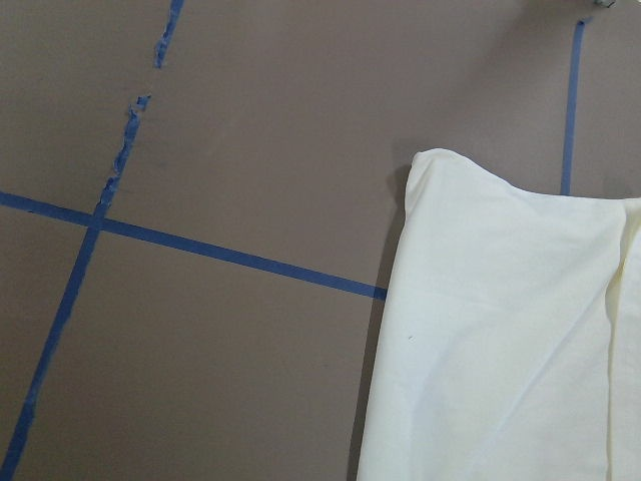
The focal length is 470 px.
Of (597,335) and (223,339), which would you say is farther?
(597,335)

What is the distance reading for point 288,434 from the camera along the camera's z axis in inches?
13.92

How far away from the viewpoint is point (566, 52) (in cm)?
49.1

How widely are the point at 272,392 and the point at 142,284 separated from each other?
130 millimetres

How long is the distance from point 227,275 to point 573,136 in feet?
1.206

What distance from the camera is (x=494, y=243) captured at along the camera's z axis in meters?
0.423

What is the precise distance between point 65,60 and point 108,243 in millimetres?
162

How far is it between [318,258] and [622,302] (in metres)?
0.290

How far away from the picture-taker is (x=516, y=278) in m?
0.419

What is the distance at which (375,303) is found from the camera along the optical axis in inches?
15.35

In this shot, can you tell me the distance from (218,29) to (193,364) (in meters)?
0.293

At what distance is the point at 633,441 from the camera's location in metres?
0.402

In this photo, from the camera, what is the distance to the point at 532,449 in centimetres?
38.5

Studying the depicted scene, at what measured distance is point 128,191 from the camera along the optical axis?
0.373 m

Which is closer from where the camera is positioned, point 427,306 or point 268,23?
point 427,306

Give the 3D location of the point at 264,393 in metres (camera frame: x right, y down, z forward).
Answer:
(-0.043, 0.115, 0.357)

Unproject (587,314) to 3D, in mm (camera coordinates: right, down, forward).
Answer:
(243, 65, 424)

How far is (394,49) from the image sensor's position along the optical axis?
0.451m

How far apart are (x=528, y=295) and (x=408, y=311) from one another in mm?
118

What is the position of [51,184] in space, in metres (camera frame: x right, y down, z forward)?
(-0.211, -0.046, 0.364)

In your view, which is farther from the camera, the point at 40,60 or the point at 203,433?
the point at 40,60

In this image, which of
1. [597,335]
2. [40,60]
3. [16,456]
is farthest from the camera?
[597,335]

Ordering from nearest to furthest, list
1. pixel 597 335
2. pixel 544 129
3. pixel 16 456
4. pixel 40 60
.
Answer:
pixel 16 456, pixel 40 60, pixel 597 335, pixel 544 129
